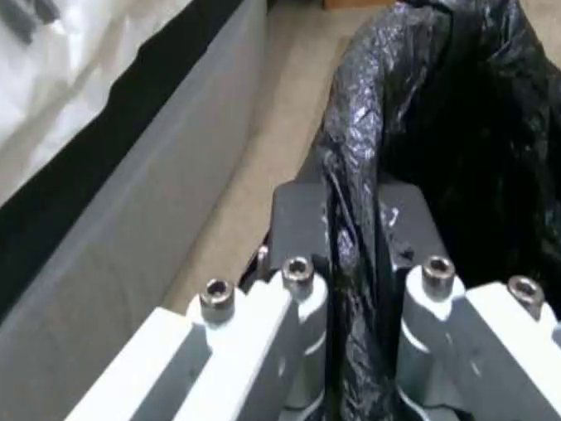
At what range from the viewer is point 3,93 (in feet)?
1.143

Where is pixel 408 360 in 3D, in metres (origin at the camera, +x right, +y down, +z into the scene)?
(0.030, 0.026, 0.095)

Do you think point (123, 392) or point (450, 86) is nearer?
point (123, 392)

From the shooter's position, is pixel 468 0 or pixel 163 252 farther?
pixel 163 252

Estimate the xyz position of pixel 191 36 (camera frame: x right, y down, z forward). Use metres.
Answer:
(-0.156, -0.232, 0.713)

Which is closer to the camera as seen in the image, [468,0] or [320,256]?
[320,256]

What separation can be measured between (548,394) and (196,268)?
64.9 cm

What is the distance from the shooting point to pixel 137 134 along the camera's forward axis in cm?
58.2

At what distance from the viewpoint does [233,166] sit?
0.825 m

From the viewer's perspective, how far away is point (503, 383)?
0.071 meters

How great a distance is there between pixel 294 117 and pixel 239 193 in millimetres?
236

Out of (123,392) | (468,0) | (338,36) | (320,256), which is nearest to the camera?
(123,392)

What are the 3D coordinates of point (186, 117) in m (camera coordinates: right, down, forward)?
(-0.151, -0.113, 0.656)

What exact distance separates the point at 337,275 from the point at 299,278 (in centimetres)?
1.9

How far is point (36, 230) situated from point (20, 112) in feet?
0.351

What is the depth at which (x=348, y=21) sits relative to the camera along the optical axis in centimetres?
126.0

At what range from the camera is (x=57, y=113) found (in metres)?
0.415

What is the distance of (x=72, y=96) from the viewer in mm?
429

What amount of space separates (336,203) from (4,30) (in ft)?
1.172

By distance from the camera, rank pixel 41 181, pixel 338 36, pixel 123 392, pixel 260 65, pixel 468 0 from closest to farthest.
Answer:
pixel 123 392 < pixel 468 0 < pixel 41 181 < pixel 260 65 < pixel 338 36

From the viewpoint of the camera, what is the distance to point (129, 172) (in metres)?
0.556

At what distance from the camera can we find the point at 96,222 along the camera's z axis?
50.2cm

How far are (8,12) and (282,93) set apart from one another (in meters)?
0.732
